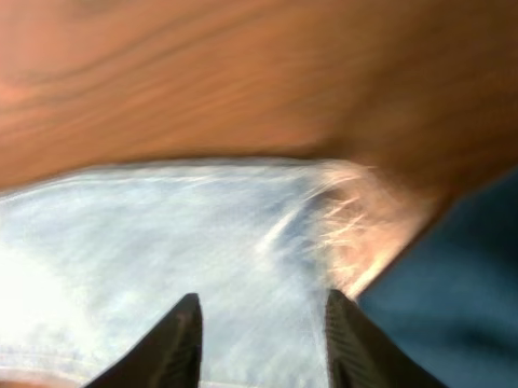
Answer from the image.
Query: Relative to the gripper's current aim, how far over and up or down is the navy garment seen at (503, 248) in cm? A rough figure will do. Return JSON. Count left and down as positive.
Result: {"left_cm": -7, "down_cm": -2}
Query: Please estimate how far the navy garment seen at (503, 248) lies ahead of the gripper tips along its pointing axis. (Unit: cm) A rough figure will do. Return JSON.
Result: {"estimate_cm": 1}
